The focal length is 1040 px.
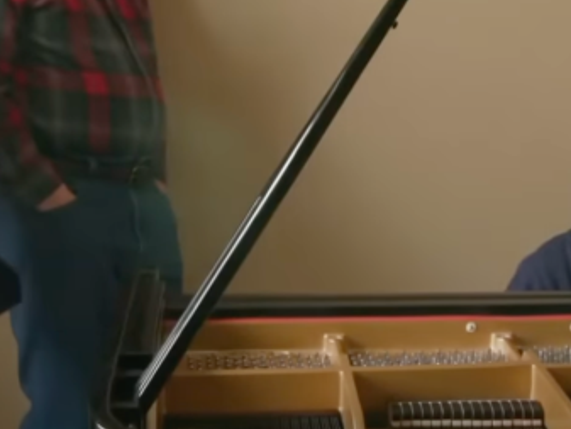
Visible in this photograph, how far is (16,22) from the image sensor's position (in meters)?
1.74

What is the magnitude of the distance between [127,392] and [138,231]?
2.85 ft

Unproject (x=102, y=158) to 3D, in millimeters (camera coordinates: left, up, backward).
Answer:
(329, 103, -1909)

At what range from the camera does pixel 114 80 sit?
1.89m

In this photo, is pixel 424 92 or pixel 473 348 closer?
pixel 473 348

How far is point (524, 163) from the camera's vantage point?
222cm

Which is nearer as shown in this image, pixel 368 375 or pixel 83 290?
pixel 368 375

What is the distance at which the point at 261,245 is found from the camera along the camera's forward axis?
2.23 m

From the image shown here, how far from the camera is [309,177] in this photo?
2.19m

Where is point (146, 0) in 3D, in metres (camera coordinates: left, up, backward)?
(0.26, 0.40, -1.95)

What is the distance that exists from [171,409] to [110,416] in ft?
0.70

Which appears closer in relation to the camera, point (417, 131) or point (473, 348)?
point (473, 348)

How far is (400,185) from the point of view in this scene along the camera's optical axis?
2.21 meters

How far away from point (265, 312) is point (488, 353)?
296 mm

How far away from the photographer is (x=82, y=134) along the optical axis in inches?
73.5

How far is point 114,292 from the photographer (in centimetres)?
198

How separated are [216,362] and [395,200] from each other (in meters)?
0.98

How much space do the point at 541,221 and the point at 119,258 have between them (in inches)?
36.2

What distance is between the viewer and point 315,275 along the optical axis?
7.37 feet

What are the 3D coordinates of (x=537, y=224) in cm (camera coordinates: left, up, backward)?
(-56, -2, -225)

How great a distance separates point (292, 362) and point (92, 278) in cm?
73
